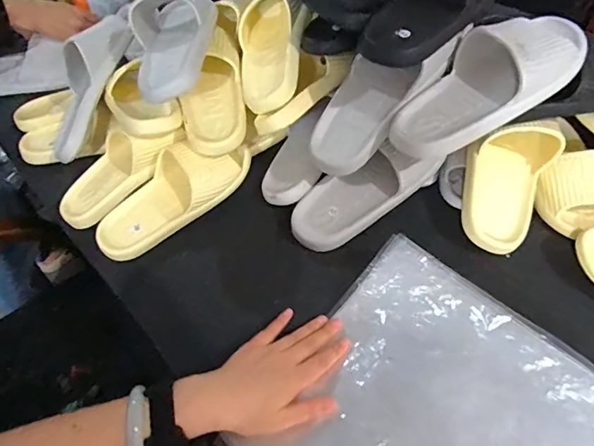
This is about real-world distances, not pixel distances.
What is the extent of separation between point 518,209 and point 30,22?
2.963 feet

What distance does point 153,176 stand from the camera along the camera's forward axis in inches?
25.78

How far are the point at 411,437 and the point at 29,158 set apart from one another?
0.70 metres

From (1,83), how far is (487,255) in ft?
3.18

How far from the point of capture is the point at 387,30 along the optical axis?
1.733ft

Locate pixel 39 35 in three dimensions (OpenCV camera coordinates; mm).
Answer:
(-509, -370, 892)

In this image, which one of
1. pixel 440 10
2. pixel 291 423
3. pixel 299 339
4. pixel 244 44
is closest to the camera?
pixel 291 423

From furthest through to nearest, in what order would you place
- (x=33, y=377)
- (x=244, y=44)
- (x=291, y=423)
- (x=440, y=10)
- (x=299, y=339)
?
(x=33, y=377), (x=244, y=44), (x=440, y=10), (x=299, y=339), (x=291, y=423)

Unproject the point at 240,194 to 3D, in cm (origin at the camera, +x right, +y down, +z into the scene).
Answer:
(-8.2, -4.1, 65.3)

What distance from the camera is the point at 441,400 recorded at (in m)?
0.46

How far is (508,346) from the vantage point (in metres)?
0.46

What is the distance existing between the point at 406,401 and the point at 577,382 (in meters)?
0.16

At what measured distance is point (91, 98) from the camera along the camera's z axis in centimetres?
71.0

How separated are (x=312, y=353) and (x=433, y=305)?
144 mm

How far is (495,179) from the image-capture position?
1.932ft

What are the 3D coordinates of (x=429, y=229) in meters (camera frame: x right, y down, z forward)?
(0.184, 0.009, 0.627)

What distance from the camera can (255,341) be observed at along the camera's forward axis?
1.614ft

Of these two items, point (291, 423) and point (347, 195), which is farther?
point (347, 195)

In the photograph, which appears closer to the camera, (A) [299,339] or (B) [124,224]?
(A) [299,339]

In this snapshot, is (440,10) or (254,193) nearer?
(440,10)

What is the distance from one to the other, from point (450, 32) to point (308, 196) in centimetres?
26.9

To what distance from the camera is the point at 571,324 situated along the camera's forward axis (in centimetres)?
53.0

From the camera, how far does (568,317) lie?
21.00 inches
